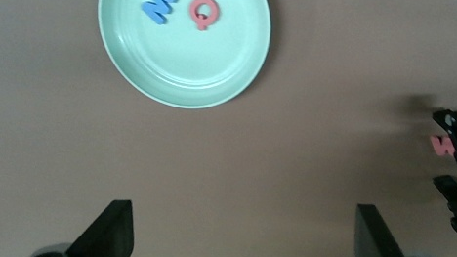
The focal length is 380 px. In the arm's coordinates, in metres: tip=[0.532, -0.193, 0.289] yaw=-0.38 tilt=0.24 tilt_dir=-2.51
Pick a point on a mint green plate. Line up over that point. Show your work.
Mint green plate: pixel (186, 65)
Spot straight below the gripper: (291, 60)
Offset right in the image ≈ -0.128 m
Offset up in the image ≈ -0.007 m
Image right, in the arm's axes = (cos(yaw), sin(yaw)) = (cos(-0.38), sin(-0.38)) = (0.929, -0.371)
Image up, in the arm's axes = (-sin(yaw), cos(yaw)) = (0.371, 0.929)
Move = offset right × image right + offset up × image up = -0.128 × (0.929, -0.371) + (-0.007) × (0.371, 0.929) = (-0.122, 0.041) m
Target = tip + move = (0.532, -0.193) + (-0.122, 0.041) = (0.410, -0.152) m
Distance to move = √((-0.122)² + 0.041²) = 0.129 m
Lined up before the move (within 0.02 m)? 0.129 ≥ 0.02, so no
